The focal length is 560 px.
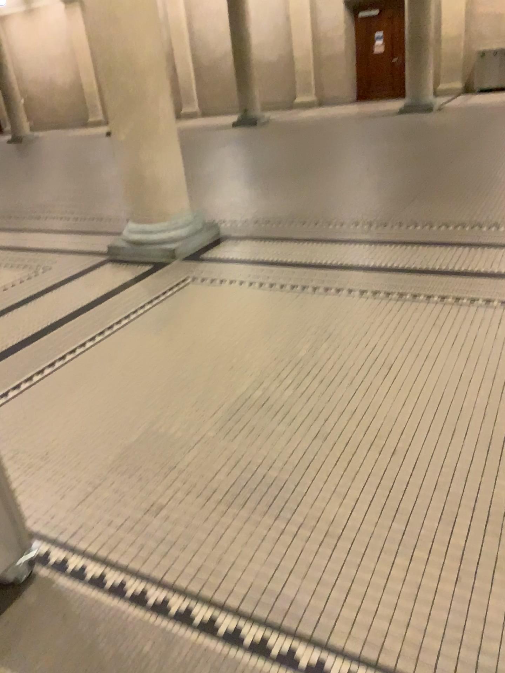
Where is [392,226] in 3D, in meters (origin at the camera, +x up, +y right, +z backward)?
(0.89, 1.21, -4.83)

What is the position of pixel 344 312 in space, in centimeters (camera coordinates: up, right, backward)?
(10, 55, -333)

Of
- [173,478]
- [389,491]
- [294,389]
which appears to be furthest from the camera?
[294,389]

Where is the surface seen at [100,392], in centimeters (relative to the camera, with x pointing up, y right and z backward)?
(-31, -76, -280)

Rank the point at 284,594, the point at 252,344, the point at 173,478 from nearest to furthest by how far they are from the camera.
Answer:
1. the point at 284,594
2. the point at 173,478
3. the point at 252,344

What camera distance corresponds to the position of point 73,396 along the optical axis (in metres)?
2.78

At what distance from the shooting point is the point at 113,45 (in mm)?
4137

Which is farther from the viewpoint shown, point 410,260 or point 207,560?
point 410,260

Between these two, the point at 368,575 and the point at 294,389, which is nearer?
the point at 368,575

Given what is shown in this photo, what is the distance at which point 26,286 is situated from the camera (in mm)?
4473

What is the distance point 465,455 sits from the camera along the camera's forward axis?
2012mm

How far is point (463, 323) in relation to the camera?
2.95m

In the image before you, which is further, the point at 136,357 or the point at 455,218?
the point at 455,218

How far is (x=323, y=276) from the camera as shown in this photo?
376 cm

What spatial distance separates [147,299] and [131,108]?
1.54 meters

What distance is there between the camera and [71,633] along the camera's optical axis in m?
1.59

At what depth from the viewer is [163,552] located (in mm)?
1784

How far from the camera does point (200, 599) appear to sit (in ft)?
5.27

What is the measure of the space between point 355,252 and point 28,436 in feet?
8.93

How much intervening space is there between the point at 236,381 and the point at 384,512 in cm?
107

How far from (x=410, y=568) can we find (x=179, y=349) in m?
1.82

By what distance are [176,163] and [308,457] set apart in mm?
3316

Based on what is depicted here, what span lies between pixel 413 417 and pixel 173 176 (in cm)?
324
